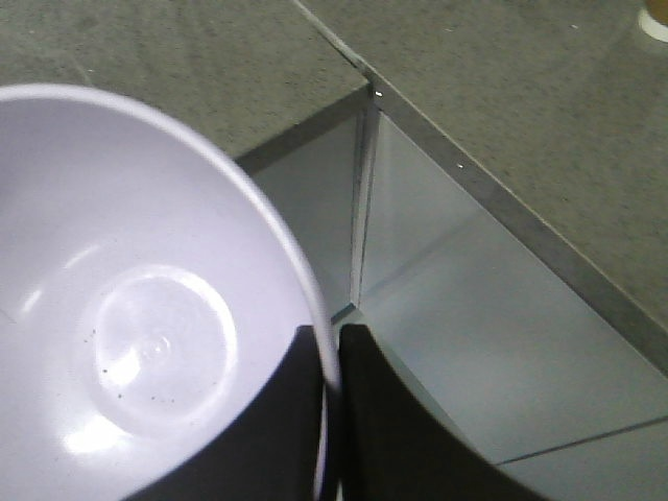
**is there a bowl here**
Yep.

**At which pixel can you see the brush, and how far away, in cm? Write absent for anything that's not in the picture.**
absent

